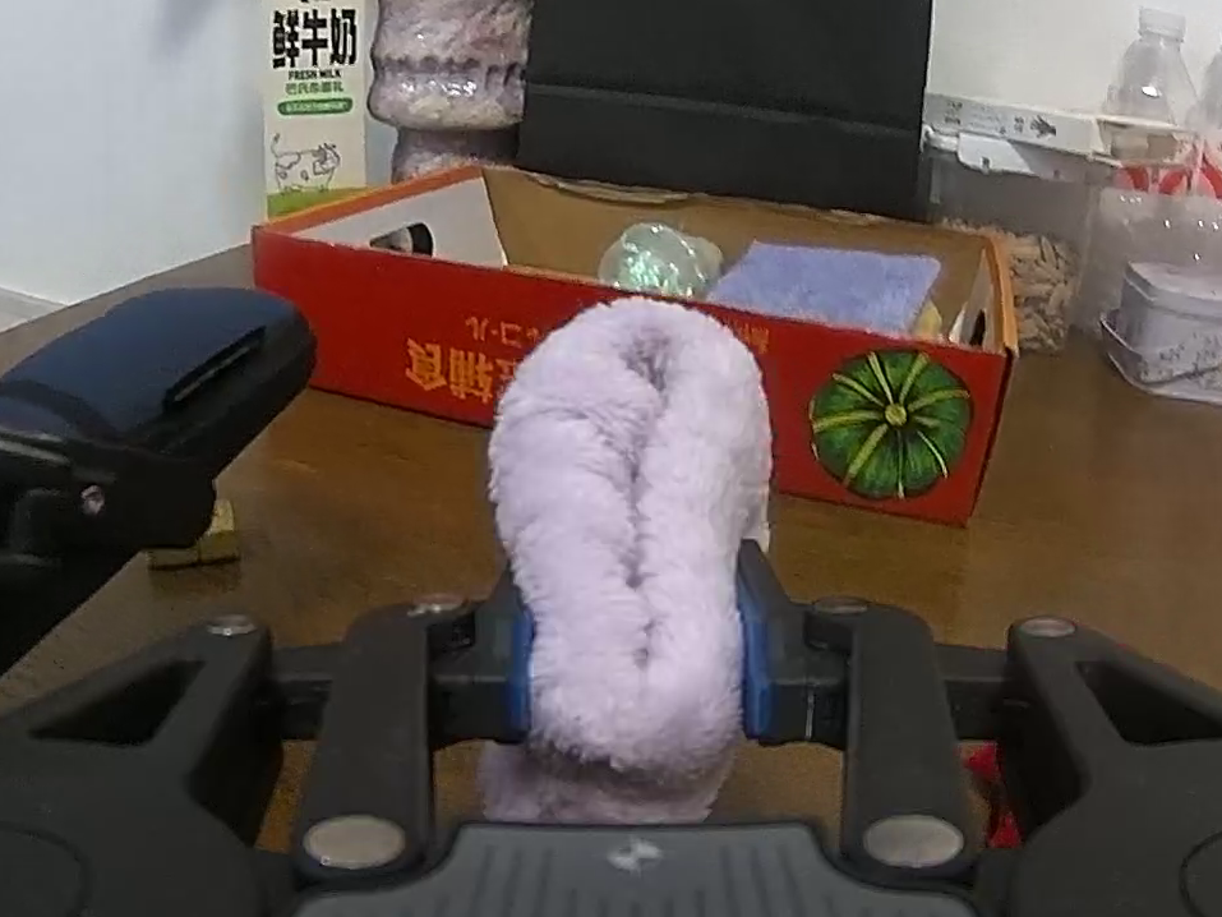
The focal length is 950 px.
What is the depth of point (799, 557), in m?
0.31
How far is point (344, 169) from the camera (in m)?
0.62
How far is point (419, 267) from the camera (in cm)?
37.7
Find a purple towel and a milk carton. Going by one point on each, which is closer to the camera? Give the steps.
Purple towel: pixel (824, 285), depth ≈ 42.4 cm
Milk carton: pixel (313, 14), depth ≈ 58.4 cm
Comparison: 42.4 < 58.4
Closer to the camera: purple towel
